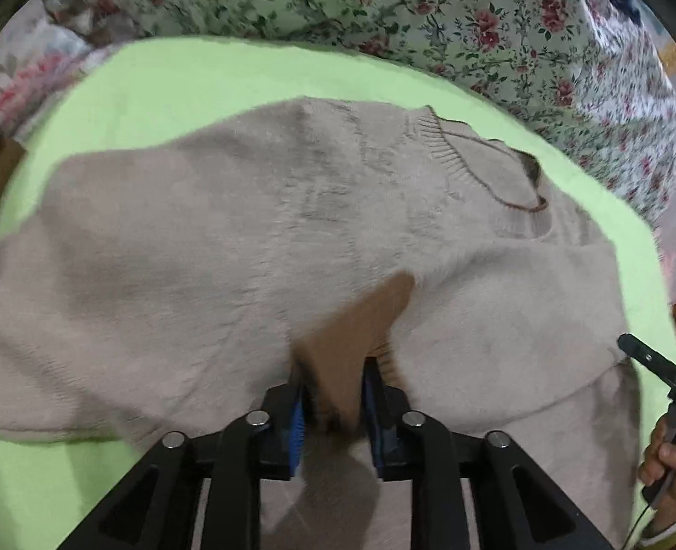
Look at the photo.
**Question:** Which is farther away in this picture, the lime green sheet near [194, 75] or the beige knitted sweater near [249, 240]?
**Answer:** lime green sheet

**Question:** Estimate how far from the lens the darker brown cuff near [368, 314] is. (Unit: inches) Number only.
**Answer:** 5.2

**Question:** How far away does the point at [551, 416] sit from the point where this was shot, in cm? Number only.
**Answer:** 15.4

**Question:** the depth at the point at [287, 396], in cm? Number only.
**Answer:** 9.0

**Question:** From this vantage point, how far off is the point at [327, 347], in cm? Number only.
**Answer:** 11.4

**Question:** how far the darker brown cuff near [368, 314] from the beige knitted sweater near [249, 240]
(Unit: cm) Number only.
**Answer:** 6.7

